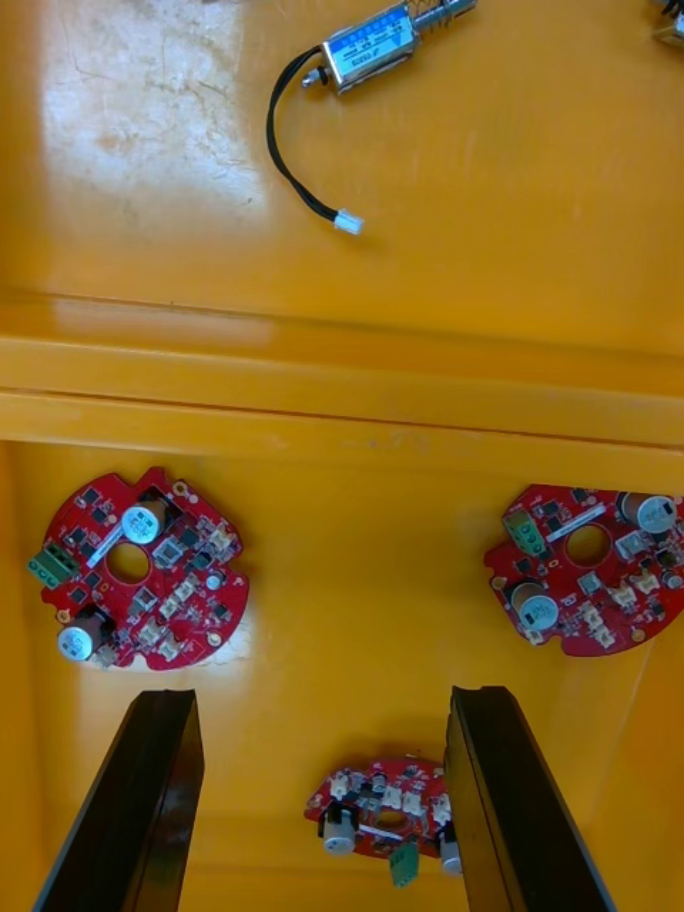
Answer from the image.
- Tell me how wide the green connector at <402, 865> is. Answer in inches.
- 0.6 inches
- Width of the green terminal block at <50, 565> please. Answer in inches.
- 0.6 inches
- How long would a straight line from the green connector at <402, 865> to the round red circuit board at <392, 802> be? Answer in inches.
- 2.1 inches
- Report the depth value at the round red circuit board at <392, 802>. Answer in inches.
- 10.8 inches
- Which is closest to the camera between the green terminal block at <50, 565> and the green connector at <402, 865>?
- the green terminal block
